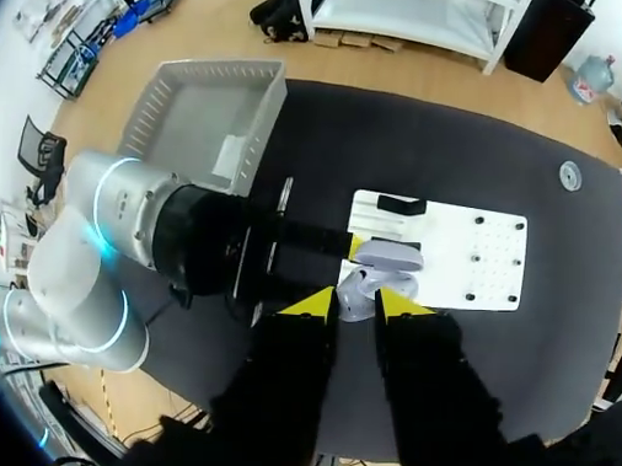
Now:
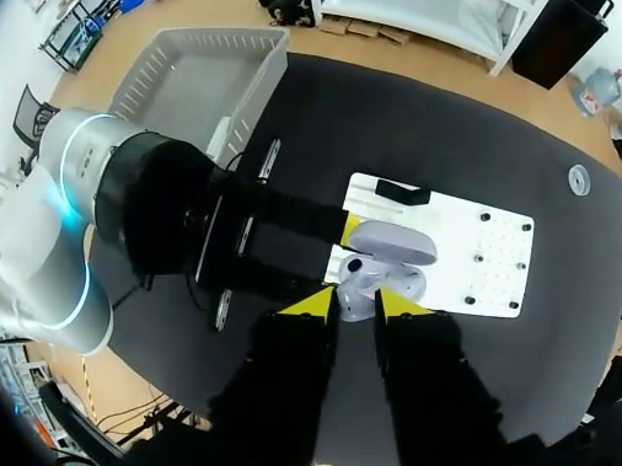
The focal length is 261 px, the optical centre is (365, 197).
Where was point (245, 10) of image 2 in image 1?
[238, 28]
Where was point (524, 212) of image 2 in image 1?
[517, 212]
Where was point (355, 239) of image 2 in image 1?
[359, 255]
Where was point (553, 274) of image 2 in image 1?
[550, 268]
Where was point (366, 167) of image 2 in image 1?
[368, 184]
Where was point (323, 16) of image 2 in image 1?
[316, 30]
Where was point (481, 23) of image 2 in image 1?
[470, 24]
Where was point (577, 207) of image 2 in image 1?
[569, 202]
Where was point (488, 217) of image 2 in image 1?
[482, 220]
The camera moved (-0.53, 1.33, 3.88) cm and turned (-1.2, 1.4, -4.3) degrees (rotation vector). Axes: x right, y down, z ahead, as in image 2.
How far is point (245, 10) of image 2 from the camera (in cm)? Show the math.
Same point in image 1: (238, 28)
Lens distortion: too large to triangulate
Depth by eye: about 137.7 cm
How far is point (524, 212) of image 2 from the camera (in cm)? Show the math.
Same point in image 1: (517, 212)
Lens distortion: too large to triangulate
Depth by eye: about 36.4 cm
